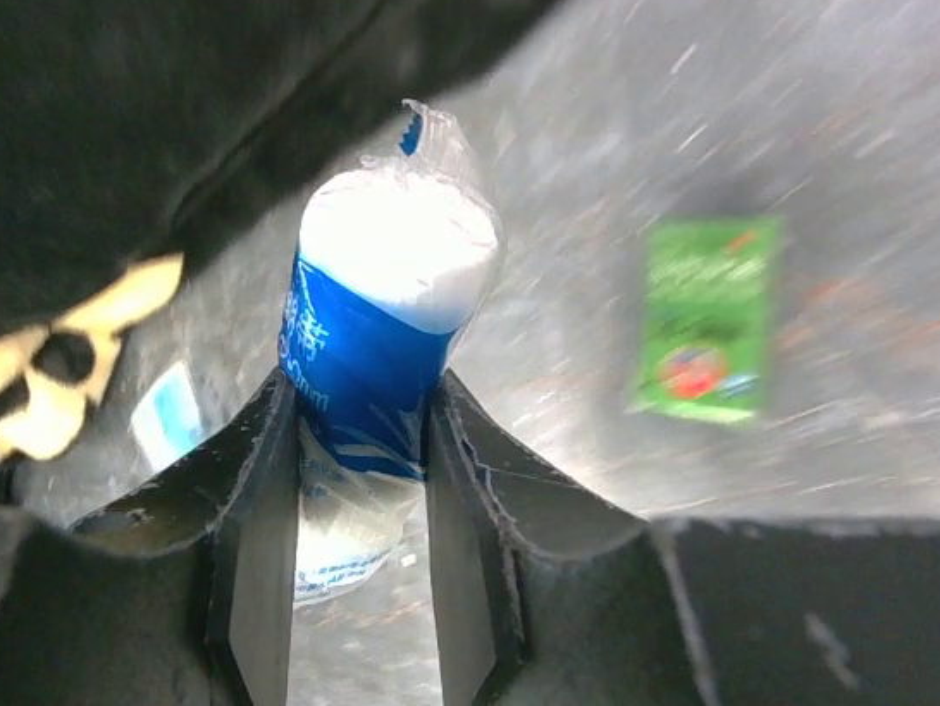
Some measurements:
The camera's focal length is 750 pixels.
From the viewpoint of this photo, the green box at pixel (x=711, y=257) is 22.0 centimeters away.
